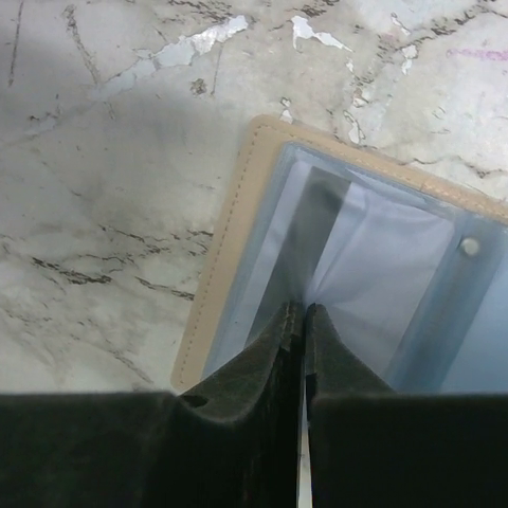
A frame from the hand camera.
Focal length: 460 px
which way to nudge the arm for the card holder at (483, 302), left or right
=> Right.
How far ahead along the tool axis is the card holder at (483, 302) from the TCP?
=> 0.6 centimeters.
